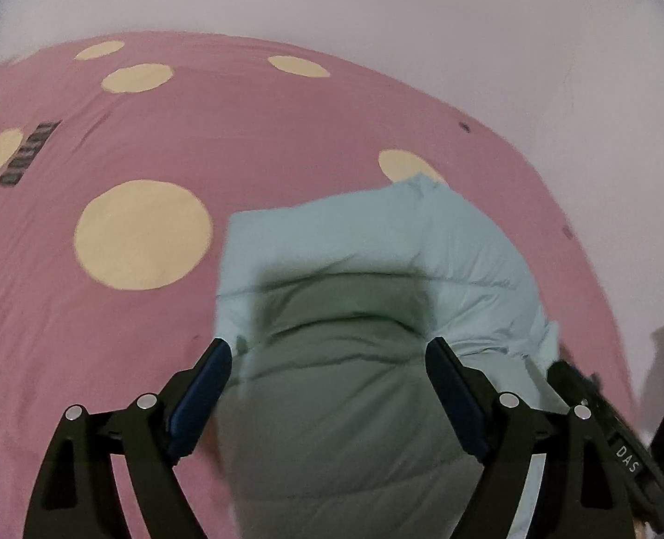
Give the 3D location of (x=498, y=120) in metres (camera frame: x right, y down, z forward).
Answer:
(0.467, -0.416, 0.618)

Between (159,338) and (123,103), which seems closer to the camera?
(159,338)

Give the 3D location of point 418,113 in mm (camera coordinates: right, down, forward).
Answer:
(153, -274, 433)

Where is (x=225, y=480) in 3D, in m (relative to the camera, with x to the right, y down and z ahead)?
(-0.053, 0.105, 0.106)

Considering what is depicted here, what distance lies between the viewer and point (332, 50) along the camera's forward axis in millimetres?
467

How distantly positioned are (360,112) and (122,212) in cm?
30.8

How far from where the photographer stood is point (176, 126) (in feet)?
0.689

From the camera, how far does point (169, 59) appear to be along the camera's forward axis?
0.900ft

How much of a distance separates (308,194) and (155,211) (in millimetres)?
118

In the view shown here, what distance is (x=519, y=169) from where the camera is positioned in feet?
1.862

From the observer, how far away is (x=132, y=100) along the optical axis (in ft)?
0.674

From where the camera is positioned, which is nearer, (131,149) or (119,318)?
(119,318)

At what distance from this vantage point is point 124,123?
188 mm

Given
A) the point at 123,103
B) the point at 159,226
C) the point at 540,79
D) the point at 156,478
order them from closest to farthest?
the point at 156,478
the point at 159,226
the point at 123,103
the point at 540,79

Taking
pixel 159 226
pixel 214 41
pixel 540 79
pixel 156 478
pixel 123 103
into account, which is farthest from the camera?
pixel 540 79

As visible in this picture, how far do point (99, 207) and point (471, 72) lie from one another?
2.463ft

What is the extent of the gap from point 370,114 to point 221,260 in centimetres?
29.6

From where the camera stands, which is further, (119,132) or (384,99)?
(384,99)

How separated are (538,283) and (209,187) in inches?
14.46

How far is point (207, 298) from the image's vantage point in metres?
0.155

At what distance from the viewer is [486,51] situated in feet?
1.470

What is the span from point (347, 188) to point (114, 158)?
203 millimetres

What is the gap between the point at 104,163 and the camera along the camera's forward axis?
6.42 inches
